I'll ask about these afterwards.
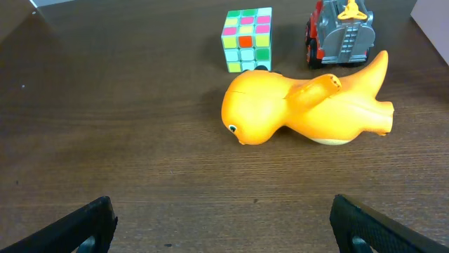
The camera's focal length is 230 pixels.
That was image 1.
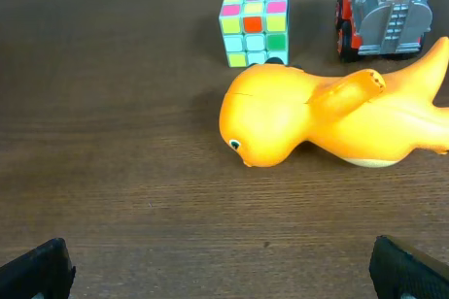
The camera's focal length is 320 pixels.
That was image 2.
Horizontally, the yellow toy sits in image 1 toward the right.
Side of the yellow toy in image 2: right.
